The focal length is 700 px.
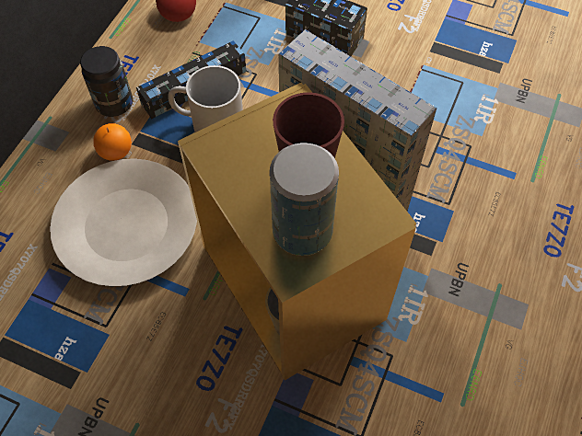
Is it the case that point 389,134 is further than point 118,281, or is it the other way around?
point 118,281

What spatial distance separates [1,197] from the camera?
1.115 metres

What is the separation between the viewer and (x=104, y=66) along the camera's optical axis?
1104 millimetres

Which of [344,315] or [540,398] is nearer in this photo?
[344,315]

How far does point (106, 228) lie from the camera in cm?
108.2

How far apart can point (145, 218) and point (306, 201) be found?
0.502 metres

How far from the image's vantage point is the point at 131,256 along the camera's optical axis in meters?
1.059

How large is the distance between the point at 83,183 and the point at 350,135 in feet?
1.499

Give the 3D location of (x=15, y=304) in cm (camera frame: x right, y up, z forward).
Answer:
(-40.3, -12.6, 102.5)

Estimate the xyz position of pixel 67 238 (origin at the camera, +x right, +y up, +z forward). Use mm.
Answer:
(-338, -31, 1064)

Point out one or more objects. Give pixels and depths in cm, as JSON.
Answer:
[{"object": "plate", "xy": [123, 222], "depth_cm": 108.8}, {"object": "mug", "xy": [209, 93], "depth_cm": 116.7}, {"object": "box", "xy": [179, 76], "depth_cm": 117.6}]

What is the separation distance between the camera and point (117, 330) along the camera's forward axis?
1.005m

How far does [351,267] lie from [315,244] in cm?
5.4

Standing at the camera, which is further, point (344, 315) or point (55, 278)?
point (55, 278)

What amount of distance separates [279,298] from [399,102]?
285mm

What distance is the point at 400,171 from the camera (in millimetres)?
884

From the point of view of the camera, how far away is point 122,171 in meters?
1.122

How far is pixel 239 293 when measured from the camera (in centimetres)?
102.3
